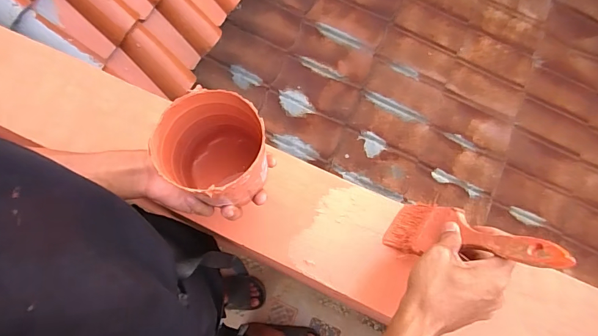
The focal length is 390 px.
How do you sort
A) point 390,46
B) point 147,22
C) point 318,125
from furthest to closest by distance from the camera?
1. point 390,46
2. point 318,125
3. point 147,22

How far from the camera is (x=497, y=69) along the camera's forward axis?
2027 millimetres

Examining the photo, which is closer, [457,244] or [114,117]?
[457,244]

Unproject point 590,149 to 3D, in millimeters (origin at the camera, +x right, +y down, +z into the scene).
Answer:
(1459, -89, 2033)

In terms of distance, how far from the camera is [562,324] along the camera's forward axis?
0.472 metres

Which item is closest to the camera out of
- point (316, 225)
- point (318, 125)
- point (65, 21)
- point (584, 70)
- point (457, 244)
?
point (457, 244)

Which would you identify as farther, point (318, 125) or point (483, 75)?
point (483, 75)

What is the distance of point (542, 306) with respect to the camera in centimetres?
47.4

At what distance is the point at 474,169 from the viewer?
187.3cm

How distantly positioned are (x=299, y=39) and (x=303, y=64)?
126 millimetres

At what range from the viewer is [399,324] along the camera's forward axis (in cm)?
35.2

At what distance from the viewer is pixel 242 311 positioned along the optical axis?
52.80 inches

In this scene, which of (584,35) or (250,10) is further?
(584,35)

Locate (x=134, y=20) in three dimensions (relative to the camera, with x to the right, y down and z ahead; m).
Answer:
(-0.533, -0.475, 1.215)

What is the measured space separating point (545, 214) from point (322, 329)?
127.2 centimetres

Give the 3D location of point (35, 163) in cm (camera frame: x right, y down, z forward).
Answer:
(-21.0, -0.4, 29.4)

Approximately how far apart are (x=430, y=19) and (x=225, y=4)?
112.6cm

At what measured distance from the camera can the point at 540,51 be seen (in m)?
2.114

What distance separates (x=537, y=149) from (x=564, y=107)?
28.0cm

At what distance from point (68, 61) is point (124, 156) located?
0.223 m

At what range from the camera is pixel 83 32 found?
1138 mm

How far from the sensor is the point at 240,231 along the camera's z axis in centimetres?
48.2

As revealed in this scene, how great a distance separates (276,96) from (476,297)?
4.898ft
